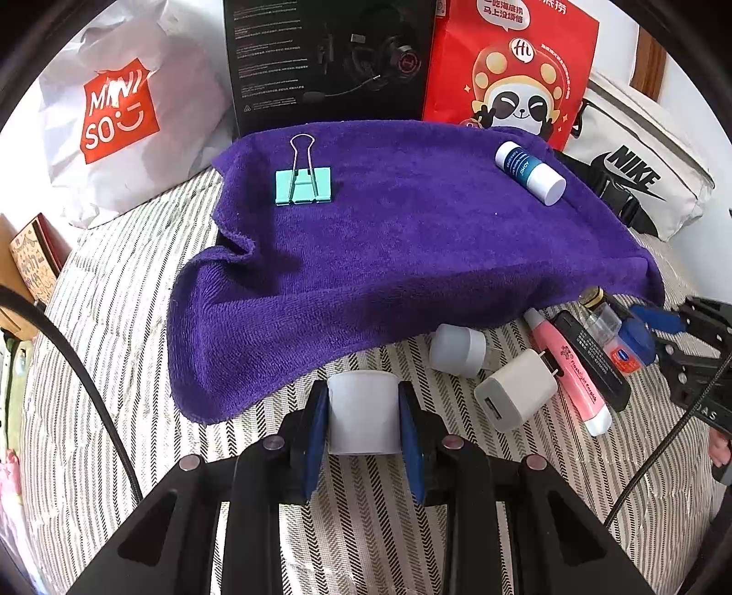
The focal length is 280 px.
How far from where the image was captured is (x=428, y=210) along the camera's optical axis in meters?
0.193

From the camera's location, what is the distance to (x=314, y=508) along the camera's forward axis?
98 mm

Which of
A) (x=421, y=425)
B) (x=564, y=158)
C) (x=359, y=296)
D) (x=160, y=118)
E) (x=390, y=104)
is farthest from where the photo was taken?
(x=564, y=158)

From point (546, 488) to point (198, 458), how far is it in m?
0.102

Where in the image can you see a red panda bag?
[513, 69]

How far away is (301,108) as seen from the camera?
0.231m

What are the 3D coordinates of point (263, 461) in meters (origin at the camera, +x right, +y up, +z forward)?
(-0.027, -0.041, 0.068)

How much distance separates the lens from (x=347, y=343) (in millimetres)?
129

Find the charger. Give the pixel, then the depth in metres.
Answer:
(517, 389), 0.103 metres

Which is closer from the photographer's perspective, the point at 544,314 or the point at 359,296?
the point at 359,296

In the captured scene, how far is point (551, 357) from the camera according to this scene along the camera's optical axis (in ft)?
0.425

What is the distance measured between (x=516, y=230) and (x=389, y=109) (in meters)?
0.195

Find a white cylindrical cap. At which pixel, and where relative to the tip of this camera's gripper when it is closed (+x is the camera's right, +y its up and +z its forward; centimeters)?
[363,414], offset (0.1, -0.2, -2.7)

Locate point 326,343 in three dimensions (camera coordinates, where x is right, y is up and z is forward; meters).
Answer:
(-0.016, -0.012, 0.124)

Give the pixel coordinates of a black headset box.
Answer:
(330,60)

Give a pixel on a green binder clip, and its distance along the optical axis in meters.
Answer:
[303, 183], 0.186 meters

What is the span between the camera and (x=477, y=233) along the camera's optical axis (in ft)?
0.600

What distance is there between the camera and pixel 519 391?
0.102 metres

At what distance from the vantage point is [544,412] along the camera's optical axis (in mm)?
120

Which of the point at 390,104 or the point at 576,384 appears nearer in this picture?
the point at 576,384

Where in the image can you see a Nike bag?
(641, 179)

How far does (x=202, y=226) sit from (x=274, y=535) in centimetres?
21.7

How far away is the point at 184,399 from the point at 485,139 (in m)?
0.344
